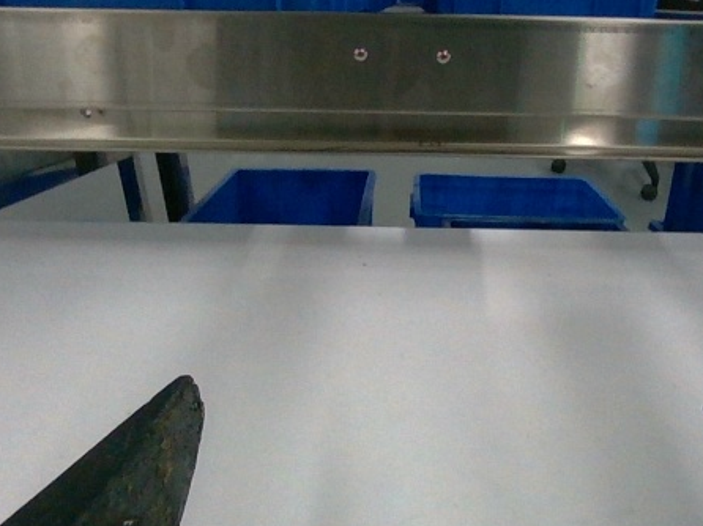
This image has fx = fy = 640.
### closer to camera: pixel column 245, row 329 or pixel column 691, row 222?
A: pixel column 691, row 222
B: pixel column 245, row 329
B

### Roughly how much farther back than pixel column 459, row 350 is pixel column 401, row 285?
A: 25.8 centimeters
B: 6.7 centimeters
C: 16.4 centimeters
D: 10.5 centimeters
B

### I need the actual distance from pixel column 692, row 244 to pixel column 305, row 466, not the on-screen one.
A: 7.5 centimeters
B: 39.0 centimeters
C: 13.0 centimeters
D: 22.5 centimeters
B

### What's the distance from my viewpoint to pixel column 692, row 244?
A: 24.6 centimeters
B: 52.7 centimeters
B

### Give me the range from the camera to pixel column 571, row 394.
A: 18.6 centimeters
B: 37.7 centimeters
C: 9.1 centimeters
B

